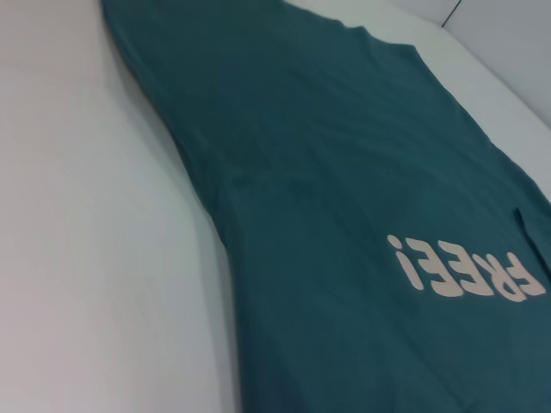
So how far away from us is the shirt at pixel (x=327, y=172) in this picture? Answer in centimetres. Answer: 43.2cm.
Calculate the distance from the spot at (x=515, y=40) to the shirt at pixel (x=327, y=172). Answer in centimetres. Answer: 83.9cm.
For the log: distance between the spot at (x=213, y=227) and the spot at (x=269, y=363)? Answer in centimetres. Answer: 9.7cm.
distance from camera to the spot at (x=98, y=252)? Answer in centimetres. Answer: 26.1cm.
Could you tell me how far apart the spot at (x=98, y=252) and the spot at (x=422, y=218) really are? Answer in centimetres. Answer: 28.8cm.
